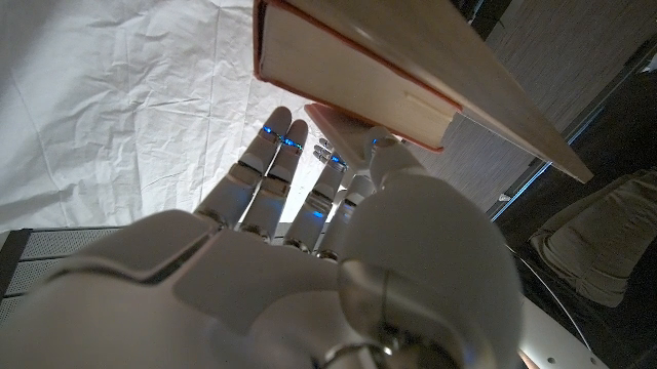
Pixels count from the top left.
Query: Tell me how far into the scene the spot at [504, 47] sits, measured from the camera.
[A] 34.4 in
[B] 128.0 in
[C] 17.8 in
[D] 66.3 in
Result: D
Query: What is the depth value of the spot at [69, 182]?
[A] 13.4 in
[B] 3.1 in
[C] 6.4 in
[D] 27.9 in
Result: D
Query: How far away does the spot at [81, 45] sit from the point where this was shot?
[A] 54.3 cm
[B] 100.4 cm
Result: A
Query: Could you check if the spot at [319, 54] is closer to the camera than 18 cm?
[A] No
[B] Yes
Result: B
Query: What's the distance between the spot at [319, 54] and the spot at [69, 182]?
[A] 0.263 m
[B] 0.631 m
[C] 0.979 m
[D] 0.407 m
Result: C
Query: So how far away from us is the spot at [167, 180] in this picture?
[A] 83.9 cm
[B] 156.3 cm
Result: A
